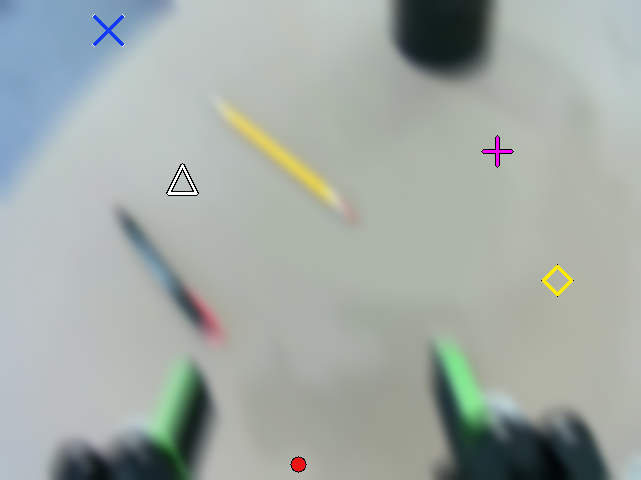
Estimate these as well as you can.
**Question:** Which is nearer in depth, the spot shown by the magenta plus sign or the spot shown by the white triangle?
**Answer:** It looks like the spot shown by the magenta plus sign is nearer.

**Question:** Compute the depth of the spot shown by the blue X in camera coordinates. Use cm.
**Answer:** It's roughly 175.9cm from the lens.

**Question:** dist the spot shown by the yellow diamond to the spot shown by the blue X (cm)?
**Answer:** Around 225.3cm, point to point.

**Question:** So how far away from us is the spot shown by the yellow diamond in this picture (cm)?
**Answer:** Around 25.1cm.

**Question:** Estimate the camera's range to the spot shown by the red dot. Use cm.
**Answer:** It's roughly 25.4cm from the lens.

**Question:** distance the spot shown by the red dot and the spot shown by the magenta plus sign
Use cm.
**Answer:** About 26.2cm.

